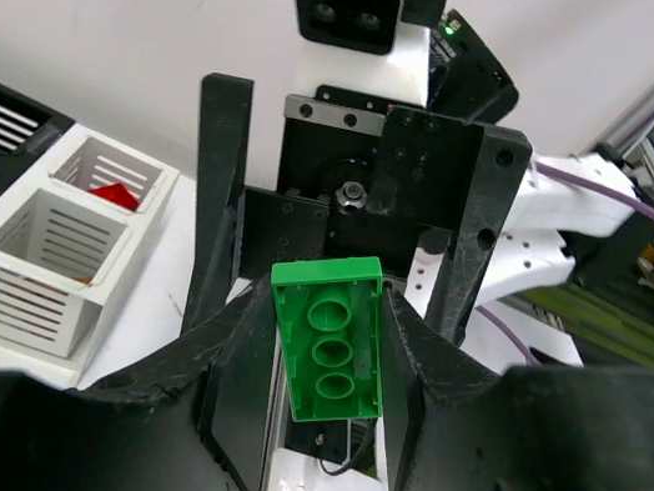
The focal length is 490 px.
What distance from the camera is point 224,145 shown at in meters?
0.201

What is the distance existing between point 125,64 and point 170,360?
675mm

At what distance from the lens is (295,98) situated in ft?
0.706

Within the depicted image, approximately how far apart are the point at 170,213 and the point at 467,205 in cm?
52.7

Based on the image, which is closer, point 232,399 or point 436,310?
point 232,399

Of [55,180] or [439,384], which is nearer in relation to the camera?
[439,384]

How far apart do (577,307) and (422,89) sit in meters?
3.363

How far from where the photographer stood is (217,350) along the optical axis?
9.3cm

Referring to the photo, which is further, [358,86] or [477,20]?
[477,20]

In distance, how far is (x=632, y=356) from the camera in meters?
3.074

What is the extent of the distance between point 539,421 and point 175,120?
74.3 cm

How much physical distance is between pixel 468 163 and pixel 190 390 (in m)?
0.165

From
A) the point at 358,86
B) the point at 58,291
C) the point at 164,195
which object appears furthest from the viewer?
the point at 164,195

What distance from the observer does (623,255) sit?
1.522ft

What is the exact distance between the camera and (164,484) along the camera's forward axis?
0.206ft

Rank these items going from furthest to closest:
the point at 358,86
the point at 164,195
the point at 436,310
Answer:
the point at 164,195, the point at 358,86, the point at 436,310

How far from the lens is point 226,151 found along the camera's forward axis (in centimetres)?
20.1

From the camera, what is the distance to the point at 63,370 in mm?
451

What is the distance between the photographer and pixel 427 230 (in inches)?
9.13

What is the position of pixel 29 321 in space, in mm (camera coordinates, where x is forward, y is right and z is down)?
(402, -240, 61)

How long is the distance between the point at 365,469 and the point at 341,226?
395 mm

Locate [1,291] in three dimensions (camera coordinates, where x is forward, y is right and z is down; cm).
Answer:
(38.1, -24.8, 3.5)

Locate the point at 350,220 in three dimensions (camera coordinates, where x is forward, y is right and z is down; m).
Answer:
(0.237, 0.011, -0.012)
